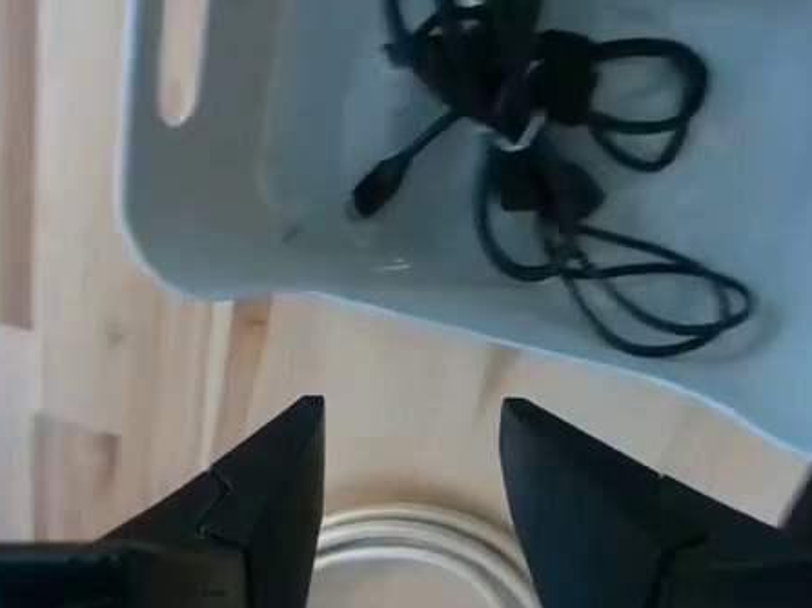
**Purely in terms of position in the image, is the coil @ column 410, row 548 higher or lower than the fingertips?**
lower

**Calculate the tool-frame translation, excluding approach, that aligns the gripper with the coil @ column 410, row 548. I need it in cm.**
right 1.1 cm, down 11.1 cm

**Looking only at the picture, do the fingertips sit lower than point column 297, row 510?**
no

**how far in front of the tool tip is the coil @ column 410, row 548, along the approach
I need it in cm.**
10.1 cm

